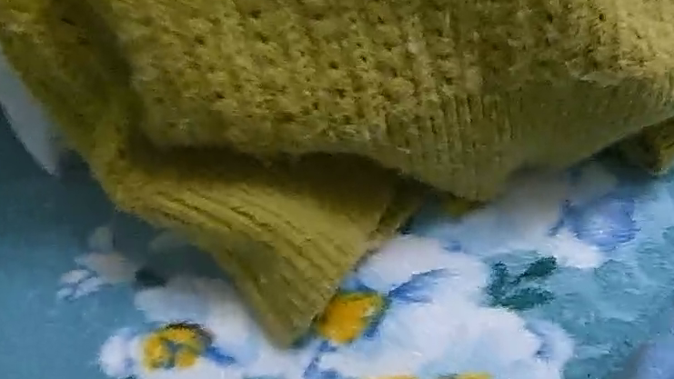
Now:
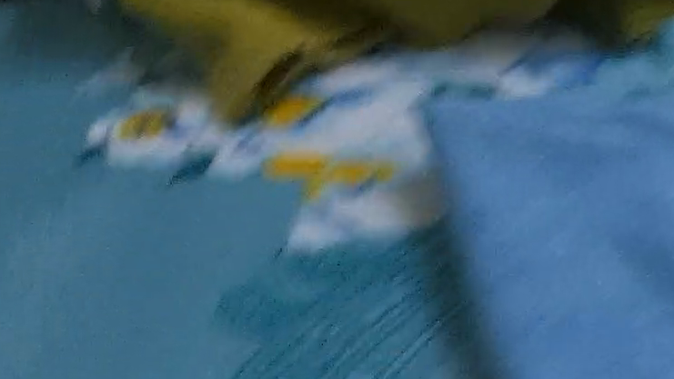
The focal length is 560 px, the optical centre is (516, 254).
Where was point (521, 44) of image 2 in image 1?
[556, 193]
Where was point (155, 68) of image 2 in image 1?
[151, 261]
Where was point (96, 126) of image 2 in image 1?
[108, 348]
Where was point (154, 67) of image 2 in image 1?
[148, 259]
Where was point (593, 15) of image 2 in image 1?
[622, 149]
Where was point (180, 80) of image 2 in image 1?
[193, 282]
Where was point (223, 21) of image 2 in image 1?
[260, 231]
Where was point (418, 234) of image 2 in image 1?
out of view
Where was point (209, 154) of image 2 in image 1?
out of view
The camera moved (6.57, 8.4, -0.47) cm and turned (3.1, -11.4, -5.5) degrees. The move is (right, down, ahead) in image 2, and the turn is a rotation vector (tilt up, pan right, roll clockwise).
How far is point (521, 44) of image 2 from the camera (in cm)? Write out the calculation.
Same point in image 1: (556, 193)
Lens distortion: too large to triangulate
Depth ≈ 24.1 cm
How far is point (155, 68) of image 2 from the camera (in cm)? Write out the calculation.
Same point in image 1: (151, 261)
Lens distortion: too large to triangulate
Depth ≈ 20.4 cm
